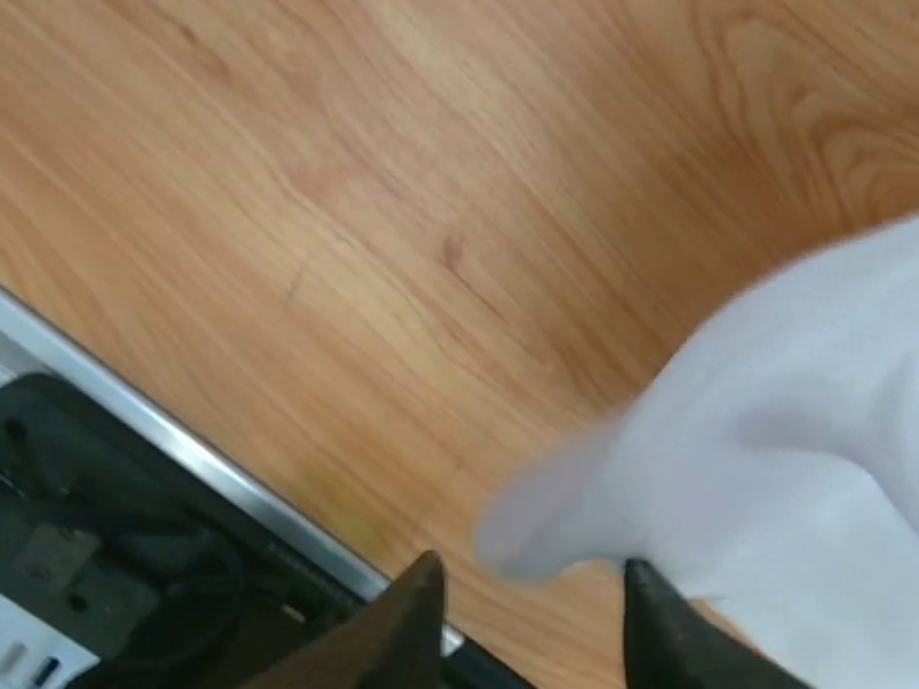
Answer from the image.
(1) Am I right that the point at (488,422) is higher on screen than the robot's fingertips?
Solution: Yes.
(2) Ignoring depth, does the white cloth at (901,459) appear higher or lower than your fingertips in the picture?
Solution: Higher.
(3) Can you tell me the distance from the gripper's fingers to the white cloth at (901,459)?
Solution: About 11.8cm.
